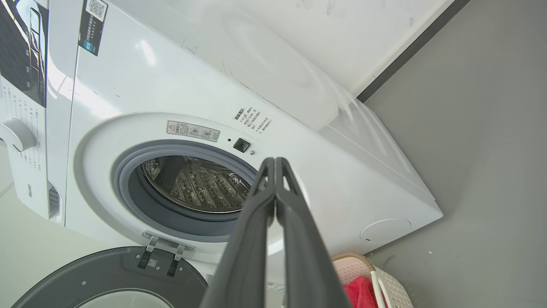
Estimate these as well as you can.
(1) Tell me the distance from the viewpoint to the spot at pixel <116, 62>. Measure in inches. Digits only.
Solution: 10.2
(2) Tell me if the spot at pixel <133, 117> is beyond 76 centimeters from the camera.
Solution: Nope
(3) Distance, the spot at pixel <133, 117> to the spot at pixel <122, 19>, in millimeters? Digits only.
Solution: 143
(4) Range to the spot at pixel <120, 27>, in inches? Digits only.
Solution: 9.2
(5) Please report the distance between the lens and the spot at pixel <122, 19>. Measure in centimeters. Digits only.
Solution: 22.8
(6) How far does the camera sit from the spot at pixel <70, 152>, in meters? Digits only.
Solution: 0.361
